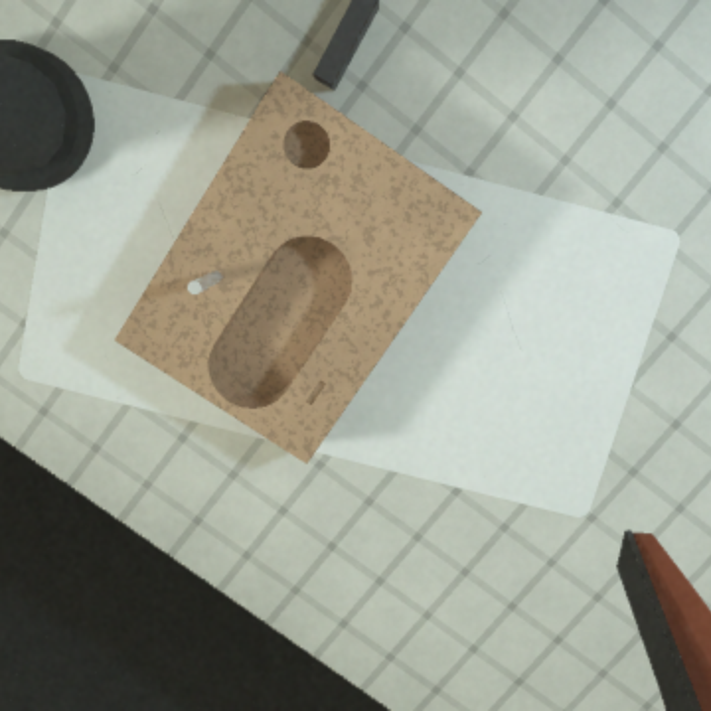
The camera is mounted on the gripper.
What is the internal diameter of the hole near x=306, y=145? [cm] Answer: 2.7
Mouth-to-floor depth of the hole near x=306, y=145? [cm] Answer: 1.9
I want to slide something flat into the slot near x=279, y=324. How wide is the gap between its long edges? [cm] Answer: 5.3
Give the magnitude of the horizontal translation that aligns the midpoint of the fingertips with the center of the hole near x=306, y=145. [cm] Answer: 9.0
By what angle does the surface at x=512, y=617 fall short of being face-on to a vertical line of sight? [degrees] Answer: 0
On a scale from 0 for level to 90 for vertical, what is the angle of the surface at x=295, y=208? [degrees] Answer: 0
